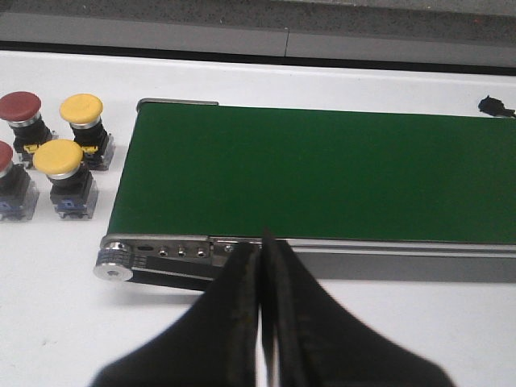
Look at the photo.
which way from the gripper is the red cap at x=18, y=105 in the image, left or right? left
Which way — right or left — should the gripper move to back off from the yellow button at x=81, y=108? right
